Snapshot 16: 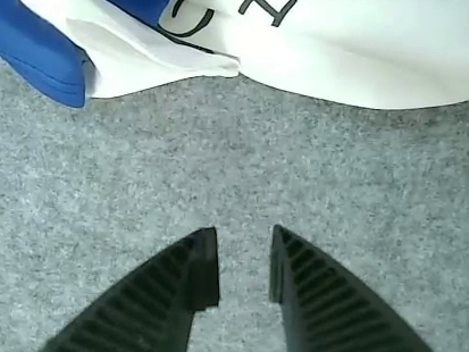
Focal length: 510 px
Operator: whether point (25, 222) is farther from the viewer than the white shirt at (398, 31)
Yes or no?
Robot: yes
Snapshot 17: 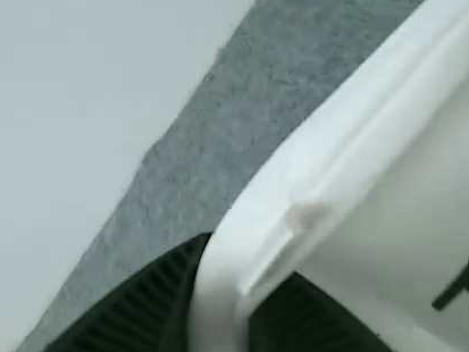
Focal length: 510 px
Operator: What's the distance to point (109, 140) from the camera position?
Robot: 437 mm
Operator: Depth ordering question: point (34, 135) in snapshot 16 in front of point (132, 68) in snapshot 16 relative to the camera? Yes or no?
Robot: no
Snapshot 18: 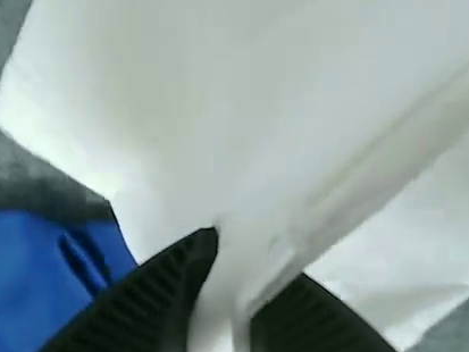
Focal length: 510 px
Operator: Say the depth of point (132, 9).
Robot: 146 mm
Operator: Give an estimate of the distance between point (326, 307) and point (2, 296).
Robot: 133 mm
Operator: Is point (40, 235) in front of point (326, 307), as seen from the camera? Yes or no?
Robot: no
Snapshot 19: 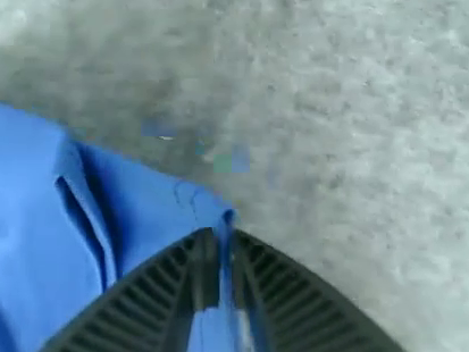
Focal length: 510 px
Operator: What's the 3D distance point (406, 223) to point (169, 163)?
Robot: 98 mm
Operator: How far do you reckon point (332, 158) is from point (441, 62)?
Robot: 53 mm
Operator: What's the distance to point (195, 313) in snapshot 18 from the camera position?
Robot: 117 mm
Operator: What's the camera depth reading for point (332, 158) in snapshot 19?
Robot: 200 mm
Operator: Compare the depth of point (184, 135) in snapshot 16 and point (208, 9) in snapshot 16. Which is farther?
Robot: point (184, 135) in snapshot 16
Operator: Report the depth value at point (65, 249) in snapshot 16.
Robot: 264 mm
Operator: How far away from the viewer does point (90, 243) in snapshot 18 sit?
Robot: 176 mm
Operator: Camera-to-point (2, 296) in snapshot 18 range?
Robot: 188 mm
